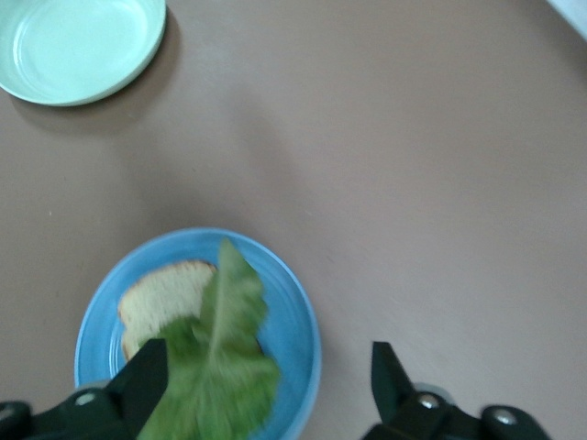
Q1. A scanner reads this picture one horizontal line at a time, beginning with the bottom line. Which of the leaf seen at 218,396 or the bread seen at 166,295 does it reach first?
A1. The leaf

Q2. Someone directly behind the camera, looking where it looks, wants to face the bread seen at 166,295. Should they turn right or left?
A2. Left

